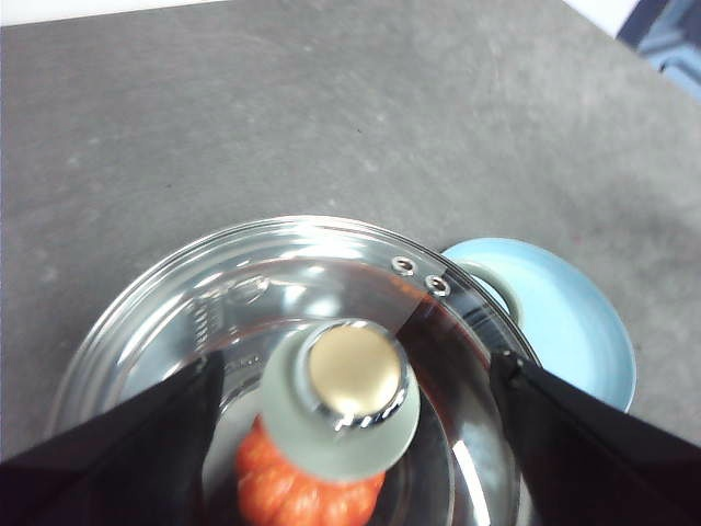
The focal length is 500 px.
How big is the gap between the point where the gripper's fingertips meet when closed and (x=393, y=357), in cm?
7.3

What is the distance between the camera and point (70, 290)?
0.393 meters

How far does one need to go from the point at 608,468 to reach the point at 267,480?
0.204 metres

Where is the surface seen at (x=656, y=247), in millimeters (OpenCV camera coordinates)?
(352, -20, 592)

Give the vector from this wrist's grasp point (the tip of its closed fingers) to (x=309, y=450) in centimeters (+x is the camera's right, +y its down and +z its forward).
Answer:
(-2.0, 4.8, 6.7)

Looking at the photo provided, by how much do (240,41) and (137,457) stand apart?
647 millimetres

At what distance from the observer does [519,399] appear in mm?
113

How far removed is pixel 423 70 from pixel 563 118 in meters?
0.211

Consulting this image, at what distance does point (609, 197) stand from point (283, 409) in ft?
1.840

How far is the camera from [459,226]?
0.537 m

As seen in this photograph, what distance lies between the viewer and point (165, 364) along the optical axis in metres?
0.278

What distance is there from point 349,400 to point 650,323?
450mm

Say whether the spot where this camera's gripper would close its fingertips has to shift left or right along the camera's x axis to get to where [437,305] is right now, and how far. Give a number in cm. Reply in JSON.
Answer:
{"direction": "right", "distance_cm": 4.7}

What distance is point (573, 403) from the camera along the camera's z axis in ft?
0.316

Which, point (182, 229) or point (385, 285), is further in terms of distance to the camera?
point (182, 229)

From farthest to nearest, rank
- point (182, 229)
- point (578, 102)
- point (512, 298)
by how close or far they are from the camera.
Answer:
point (578, 102) > point (182, 229) > point (512, 298)

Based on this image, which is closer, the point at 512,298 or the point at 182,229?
the point at 512,298

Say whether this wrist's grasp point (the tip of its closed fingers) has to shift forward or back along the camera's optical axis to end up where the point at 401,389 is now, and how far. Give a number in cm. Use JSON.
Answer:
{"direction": "forward", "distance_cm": 6.5}

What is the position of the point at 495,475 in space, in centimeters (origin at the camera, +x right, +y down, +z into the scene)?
(7.9, 12.2, 28.9)

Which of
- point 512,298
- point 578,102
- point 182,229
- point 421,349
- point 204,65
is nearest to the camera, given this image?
point 421,349

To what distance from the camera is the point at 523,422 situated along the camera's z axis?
111 mm

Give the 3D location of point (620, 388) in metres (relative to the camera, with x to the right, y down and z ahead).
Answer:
(0.234, 0.112, 0.448)

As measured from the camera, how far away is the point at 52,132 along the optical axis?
1.583 feet

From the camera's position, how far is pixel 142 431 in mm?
89

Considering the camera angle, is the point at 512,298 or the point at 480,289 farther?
the point at 512,298

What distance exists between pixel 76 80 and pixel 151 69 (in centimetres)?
7.9

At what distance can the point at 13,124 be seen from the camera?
478 mm
